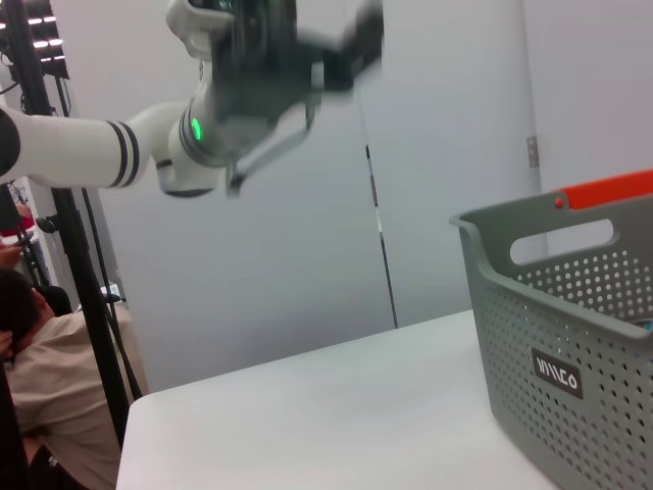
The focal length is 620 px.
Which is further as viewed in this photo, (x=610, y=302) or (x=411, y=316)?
(x=411, y=316)

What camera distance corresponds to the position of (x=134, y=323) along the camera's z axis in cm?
94.9

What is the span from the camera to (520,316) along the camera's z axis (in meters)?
0.459

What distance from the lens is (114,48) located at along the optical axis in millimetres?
855

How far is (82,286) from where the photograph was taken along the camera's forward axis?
3.733 ft

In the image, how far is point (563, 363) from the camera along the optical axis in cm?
41.7

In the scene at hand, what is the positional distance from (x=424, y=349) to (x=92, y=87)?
58.1 cm

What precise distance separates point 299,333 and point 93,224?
1.566 ft

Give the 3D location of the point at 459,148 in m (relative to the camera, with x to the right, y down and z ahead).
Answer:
(0.193, -0.151, 0.939)

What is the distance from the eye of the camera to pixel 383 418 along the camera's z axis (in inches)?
24.90

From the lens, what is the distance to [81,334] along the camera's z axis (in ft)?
4.492

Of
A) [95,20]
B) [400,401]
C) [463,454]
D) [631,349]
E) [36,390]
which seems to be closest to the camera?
[631,349]

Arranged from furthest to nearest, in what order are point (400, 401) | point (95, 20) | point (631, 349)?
point (95, 20) → point (400, 401) → point (631, 349)

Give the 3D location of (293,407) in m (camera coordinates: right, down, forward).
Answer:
(-0.043, 0.178, 0.691)

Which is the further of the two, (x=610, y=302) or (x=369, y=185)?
(x=369, y=185)

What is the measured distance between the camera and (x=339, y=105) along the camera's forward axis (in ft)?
2.997

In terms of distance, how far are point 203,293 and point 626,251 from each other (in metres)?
0.595

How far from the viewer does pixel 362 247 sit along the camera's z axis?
96.3 centimetres

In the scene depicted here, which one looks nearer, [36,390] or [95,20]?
[95,20]

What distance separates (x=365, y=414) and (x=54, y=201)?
754 millimetres

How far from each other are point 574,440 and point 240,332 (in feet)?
2.047

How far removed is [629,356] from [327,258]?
639 mm

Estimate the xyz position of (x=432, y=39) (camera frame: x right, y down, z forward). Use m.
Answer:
(0.144, -0.301, 0.897)
